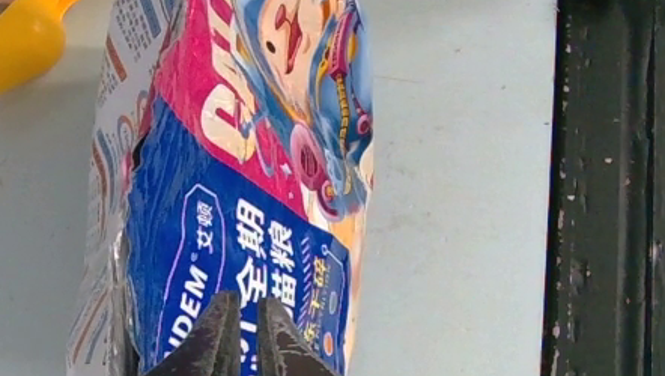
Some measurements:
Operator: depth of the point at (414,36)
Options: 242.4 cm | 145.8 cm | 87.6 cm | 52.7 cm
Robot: 52.7 cm
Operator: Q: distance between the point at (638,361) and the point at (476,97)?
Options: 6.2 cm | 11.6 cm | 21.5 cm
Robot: 21.5 cm
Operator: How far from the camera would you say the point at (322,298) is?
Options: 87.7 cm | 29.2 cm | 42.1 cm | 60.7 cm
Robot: 29.2 cm
